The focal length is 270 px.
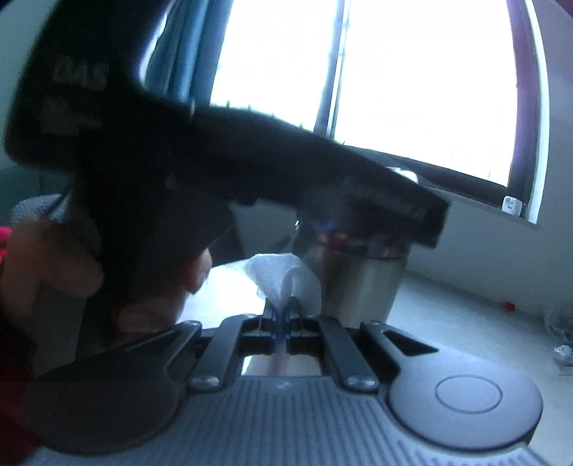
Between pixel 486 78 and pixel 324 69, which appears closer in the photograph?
pixel 486 78

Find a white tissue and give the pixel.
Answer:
(283, 276)

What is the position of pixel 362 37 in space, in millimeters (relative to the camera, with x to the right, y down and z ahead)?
(316, -931, 873)

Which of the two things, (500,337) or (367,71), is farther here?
(367,71)

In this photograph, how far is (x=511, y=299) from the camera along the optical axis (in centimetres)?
65.5

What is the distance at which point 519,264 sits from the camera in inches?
25.38

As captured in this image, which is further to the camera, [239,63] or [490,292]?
[239,63]

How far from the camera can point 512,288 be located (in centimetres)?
66.1

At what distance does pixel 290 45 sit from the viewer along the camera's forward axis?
1.081m

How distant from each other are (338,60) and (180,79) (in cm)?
74.9

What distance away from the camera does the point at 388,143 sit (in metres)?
0.950

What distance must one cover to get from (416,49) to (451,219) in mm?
719

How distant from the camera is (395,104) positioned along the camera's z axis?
89.4 centimetres

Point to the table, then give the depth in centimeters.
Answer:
(466,305), 60.2 centimeters

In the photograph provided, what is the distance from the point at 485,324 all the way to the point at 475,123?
2.360 ft

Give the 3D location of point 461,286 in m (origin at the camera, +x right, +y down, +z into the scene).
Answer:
(0.551, 0.120, 0.735)

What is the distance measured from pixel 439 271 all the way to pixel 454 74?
765mm

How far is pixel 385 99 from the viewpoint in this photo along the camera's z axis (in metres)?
0.909

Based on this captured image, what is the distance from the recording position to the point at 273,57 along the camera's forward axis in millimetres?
1150
